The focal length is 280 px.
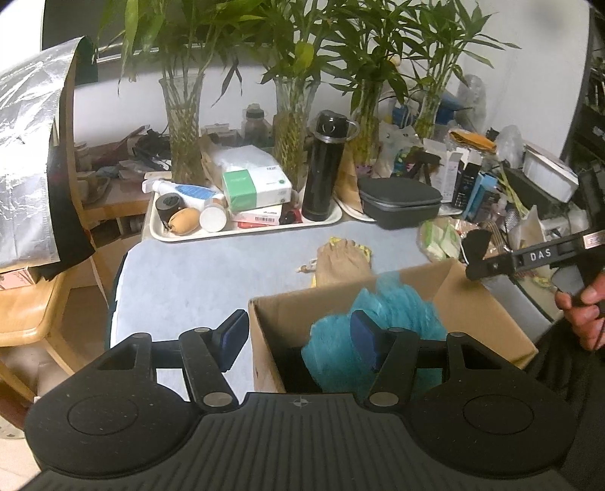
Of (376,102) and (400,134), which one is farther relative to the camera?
(400,134)

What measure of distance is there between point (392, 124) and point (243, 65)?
2.273 feet

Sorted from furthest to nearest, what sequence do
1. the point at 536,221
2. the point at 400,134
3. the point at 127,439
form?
1. the point at 400,134
2. the point at 536,221
3. the point at 127,439

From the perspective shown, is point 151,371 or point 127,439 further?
point 151,371

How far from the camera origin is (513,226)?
0.642 m

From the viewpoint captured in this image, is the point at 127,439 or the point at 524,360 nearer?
the point at 127,439

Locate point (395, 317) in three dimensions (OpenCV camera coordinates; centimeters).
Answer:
(6.4, 4.5, 17.9)

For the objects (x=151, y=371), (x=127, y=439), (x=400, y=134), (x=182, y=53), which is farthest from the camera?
(x=400, y=134)

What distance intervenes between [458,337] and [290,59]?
0.668 meters

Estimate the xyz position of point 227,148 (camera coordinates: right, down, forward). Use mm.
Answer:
(-191, -270, 684)

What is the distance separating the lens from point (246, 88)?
0.965 m

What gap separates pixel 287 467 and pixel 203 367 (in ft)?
0.141

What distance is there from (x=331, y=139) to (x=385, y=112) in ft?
2.801

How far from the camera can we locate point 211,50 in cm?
44.3

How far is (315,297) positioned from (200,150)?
513mm

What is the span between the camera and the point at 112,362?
0.234 feet

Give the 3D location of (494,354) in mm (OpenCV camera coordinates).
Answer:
(65, 35, 72)

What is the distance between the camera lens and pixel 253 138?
93.8 cm

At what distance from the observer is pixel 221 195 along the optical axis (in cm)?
58.1

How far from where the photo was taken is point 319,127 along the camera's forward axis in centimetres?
50.6

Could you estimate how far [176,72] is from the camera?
17.61 inches

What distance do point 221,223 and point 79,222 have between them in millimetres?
395

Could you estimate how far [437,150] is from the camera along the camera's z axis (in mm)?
708
